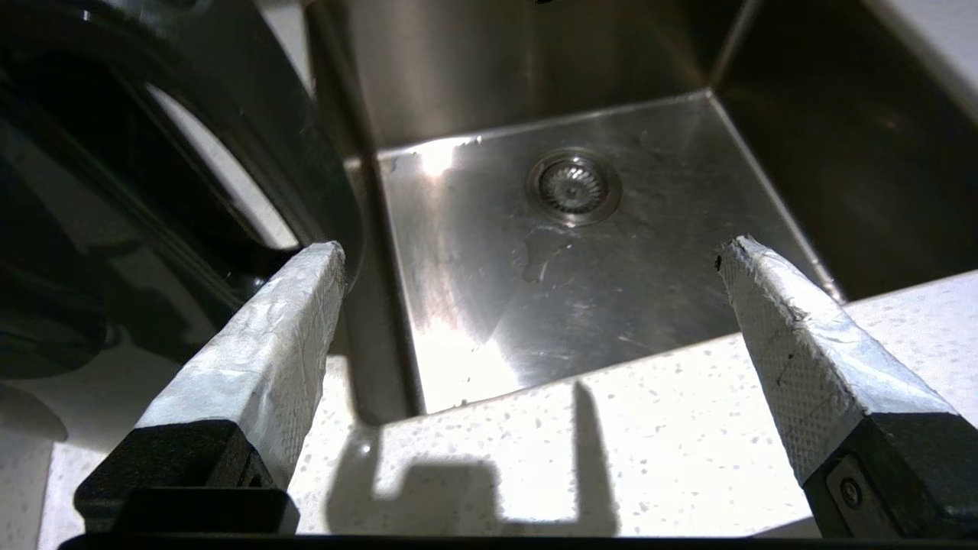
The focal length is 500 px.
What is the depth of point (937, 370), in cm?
27.5
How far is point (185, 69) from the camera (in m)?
0.100
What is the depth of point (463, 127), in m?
0.619
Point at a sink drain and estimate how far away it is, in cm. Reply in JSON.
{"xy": [571, 184], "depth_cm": 61.0}
